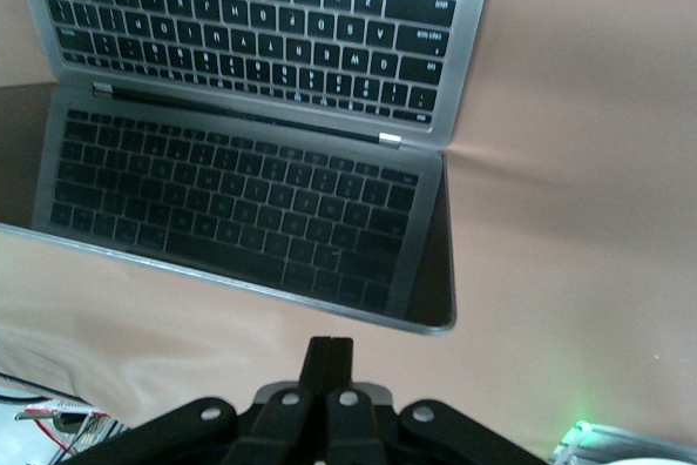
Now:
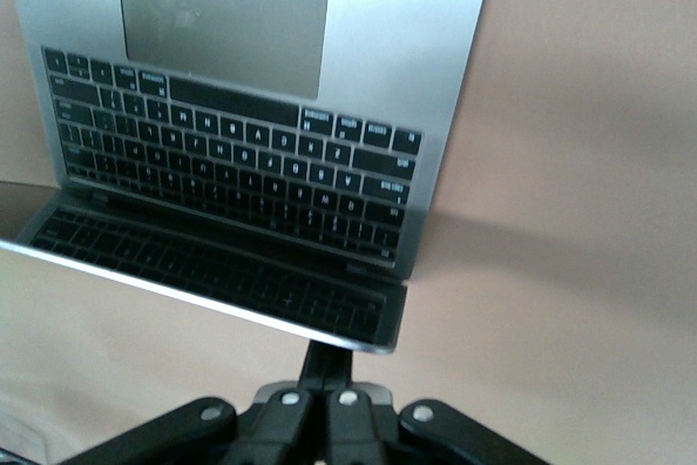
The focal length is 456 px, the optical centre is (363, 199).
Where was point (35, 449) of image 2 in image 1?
[61, 381]
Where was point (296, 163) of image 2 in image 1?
[321, 19]
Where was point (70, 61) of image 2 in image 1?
out of view
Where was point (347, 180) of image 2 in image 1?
[380, 32]
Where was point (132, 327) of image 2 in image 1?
hidden
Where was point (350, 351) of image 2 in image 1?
on the gripper
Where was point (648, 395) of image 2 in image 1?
[691, 250]
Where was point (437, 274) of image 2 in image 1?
[476, 137]
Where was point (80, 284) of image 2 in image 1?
hidden
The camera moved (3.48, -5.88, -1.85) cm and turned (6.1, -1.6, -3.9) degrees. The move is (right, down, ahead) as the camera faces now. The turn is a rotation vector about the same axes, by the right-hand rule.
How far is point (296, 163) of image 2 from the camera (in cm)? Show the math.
Match in image 1: (321, 19)
Lens distortion: small
Corrected for the turn = (321, 19) rotated by (-6.1, 1.6, 3.9) degrees = (345, 71)
Disparity in y = 71 − 163 = -92 px
Pixels from centre = 71 − 199 = -128 px
Depth = (focal length × move down − pixels from centre × move ahead) / disparity = (456 × (-5.88) − (-128) × (-1.85)) / (-92) = (-2681.28 − 236.8) / (-92) = -2918.08 / (-92) = 31.7 cm
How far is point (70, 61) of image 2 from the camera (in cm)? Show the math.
Match in image 1: out of view, so can't triangulate
Depth by eye ≈ 31.7 cm
